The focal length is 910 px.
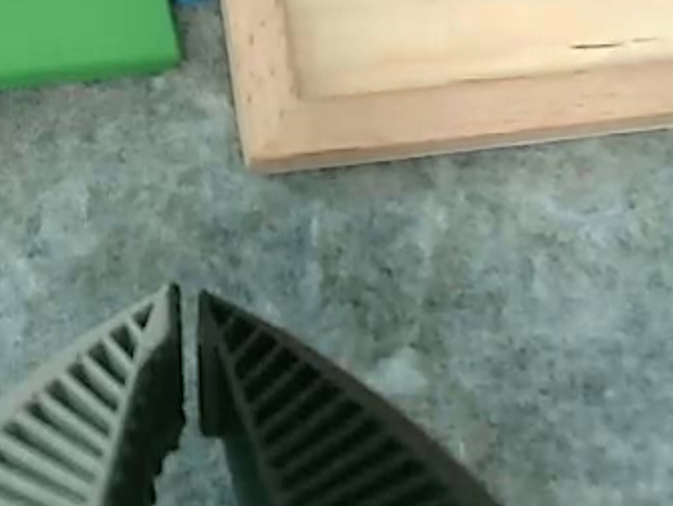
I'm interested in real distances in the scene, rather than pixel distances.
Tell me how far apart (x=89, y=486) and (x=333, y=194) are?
3.06 inches

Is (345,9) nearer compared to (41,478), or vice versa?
(41,478)

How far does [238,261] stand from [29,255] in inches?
1.36

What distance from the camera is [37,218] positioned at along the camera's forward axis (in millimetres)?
149

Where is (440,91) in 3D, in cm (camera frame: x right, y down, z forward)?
(1.8, -2.8, 15.9)

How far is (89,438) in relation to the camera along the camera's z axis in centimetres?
9.9

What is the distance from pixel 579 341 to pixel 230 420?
2.93 inches

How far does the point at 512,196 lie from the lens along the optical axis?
164 mm

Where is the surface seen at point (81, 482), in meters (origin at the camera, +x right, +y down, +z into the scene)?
(-0.026, 0.023, 0.093)

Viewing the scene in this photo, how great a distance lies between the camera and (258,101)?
0.150 metres

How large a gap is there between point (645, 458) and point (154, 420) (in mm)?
92

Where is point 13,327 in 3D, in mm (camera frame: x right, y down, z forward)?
(-53, 12, 147)

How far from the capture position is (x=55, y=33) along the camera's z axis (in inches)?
5.61

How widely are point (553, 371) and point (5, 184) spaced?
3.86 inches

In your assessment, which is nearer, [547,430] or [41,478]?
[41,478]

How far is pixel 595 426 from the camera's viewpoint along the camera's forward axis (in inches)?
6.43

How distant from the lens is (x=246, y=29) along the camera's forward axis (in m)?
0.151

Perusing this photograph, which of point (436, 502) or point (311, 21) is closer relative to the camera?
point (436, 502)

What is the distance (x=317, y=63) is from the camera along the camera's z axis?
15.9 centimetres

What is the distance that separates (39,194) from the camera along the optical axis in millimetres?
149

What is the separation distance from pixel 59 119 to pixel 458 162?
0.069 metres
